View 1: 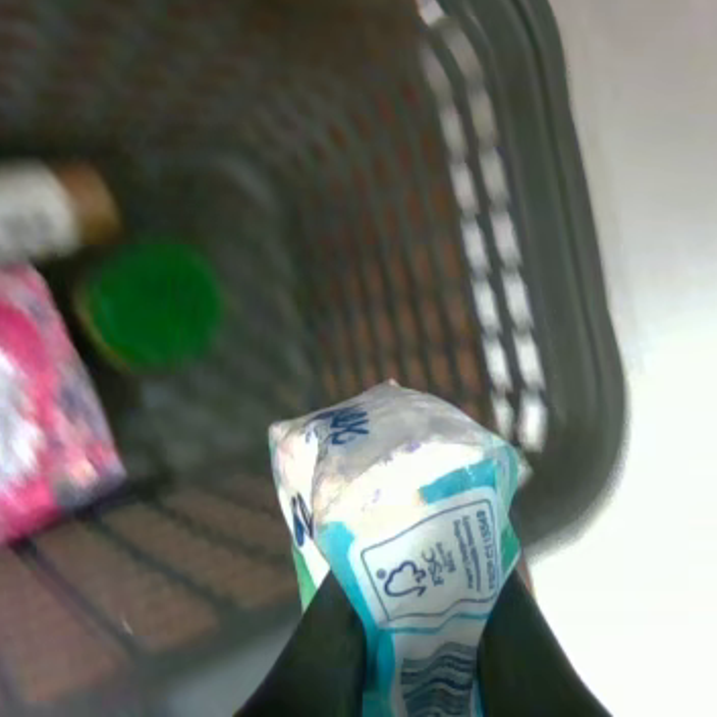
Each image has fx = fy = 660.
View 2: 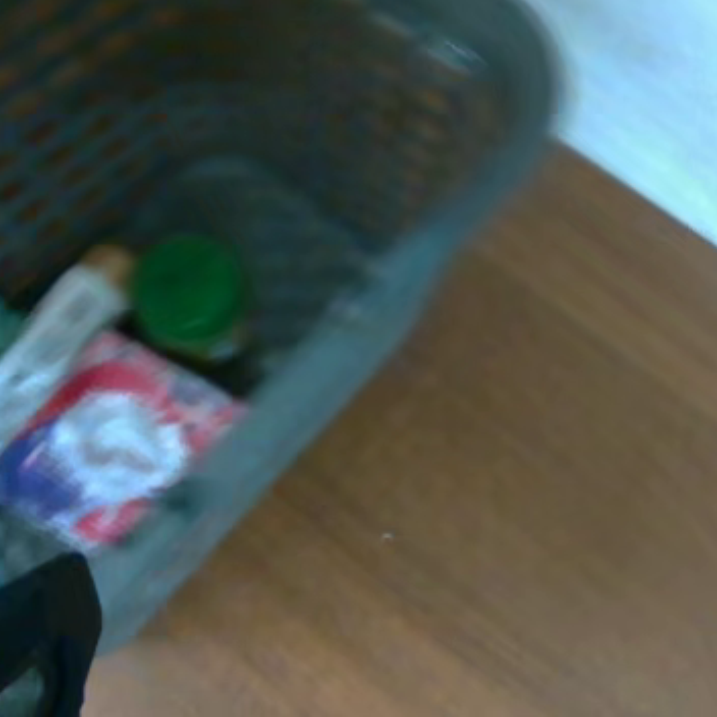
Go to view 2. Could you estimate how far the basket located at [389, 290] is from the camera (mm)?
Roughly 249 millimetres from the viewpoint.
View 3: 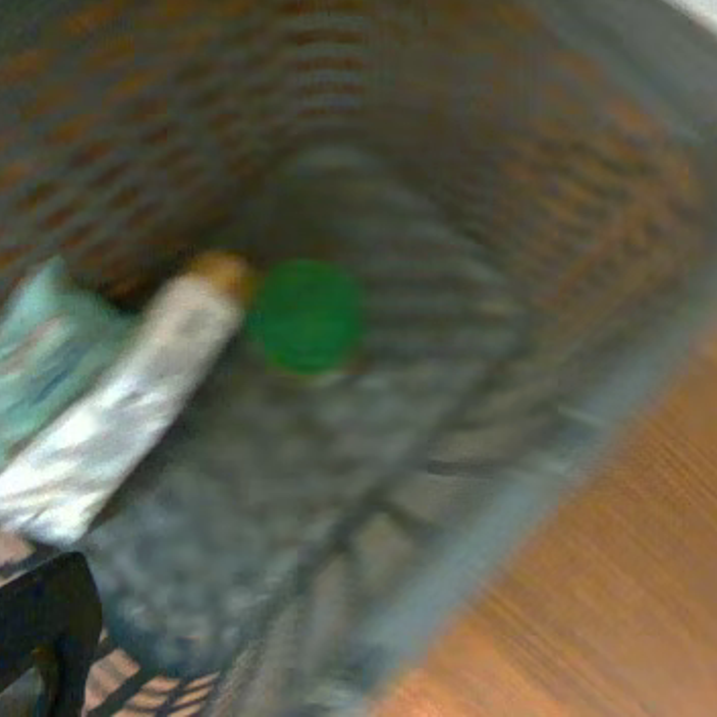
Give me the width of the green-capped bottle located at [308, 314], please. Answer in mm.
roughly 70 millimetres
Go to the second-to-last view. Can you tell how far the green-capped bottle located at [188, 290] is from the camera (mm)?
Roughly 422 millimetres.
